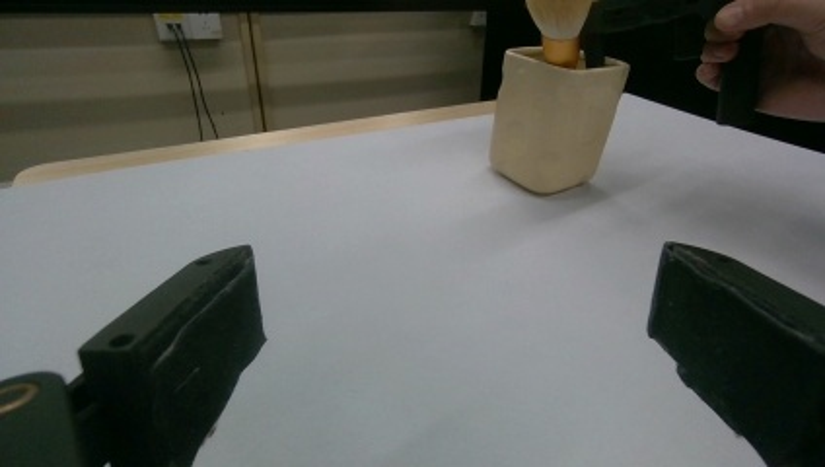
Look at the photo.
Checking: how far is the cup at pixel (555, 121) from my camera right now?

Along the camera's viewing axis, the cup at pixel (555, 121) is 0.330 meters out.

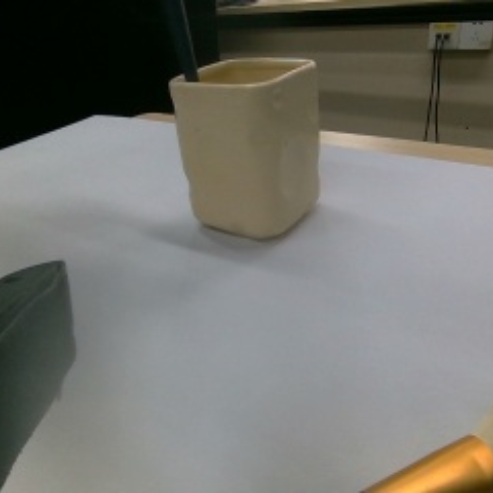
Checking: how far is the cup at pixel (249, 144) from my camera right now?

Along the camera's viewing axis, the cup at pixel (249, 144) is 0.275 meters out.

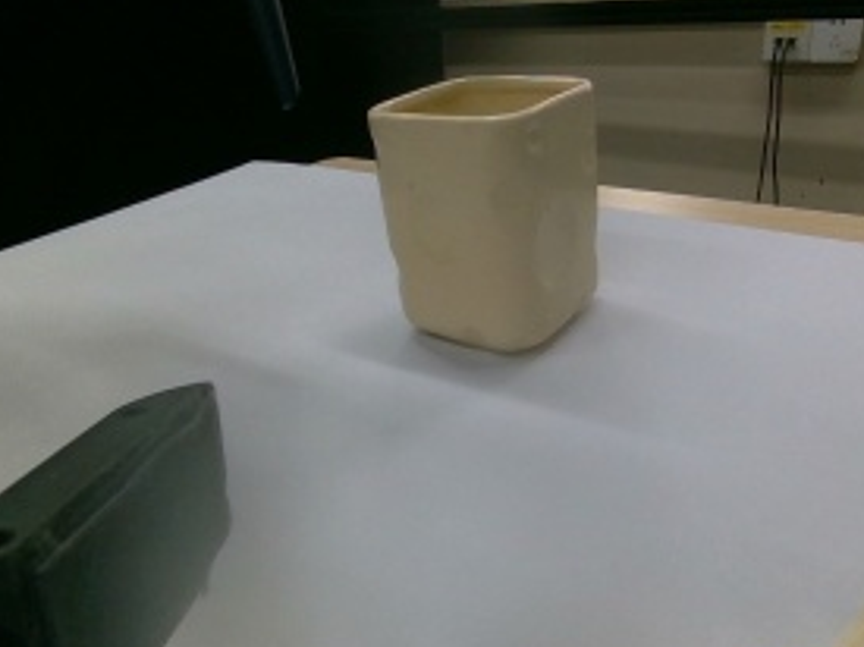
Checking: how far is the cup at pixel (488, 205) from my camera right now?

Along the camera's viewing axis, the cup at pixel (488, 205) is 0.274 meters out.

